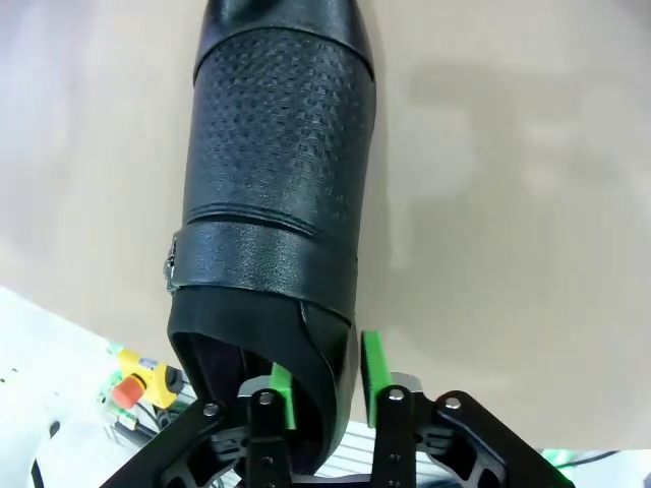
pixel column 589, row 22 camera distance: 12 cm
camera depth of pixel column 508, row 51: 14 cm
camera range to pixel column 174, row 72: 18 cm
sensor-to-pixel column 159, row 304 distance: 26 cm
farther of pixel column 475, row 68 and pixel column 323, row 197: Pixel column 475, row 68
